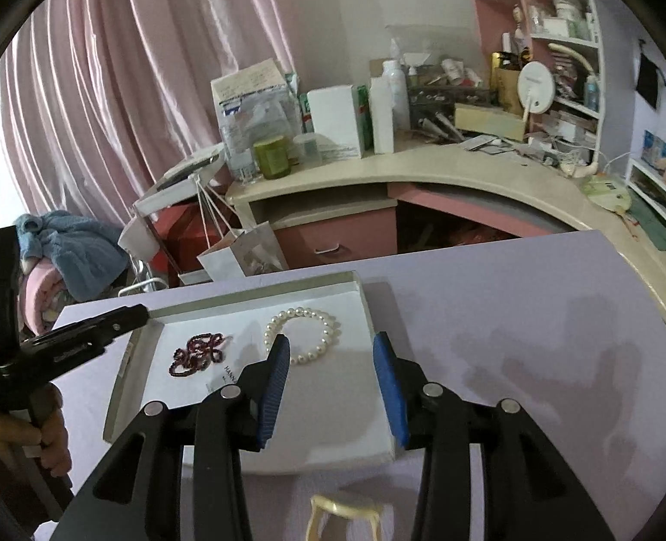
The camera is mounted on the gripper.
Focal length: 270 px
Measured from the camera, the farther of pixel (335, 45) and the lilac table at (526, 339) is pixel (335, 45).
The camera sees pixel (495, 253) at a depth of 11.5 inches.
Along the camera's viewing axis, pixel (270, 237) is 24.7 inches out.
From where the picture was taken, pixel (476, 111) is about 22.8 inches away.
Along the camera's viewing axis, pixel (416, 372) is 3.5 inches out.
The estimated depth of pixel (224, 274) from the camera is 23.8 inches.
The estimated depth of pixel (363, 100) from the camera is 21.7 inches.
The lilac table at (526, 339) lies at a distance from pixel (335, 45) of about 37.5 inches.
